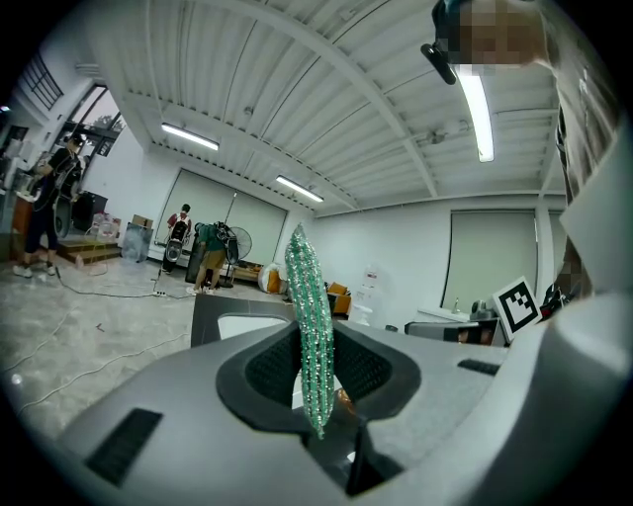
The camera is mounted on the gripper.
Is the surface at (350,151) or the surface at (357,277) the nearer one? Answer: surface at (350,151)
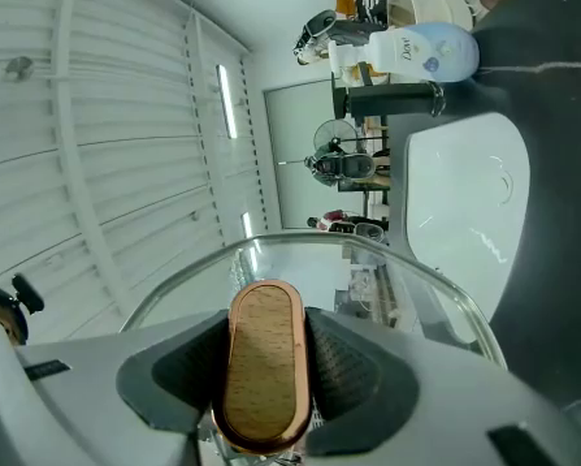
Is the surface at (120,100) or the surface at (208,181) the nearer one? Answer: surface at (120,100)
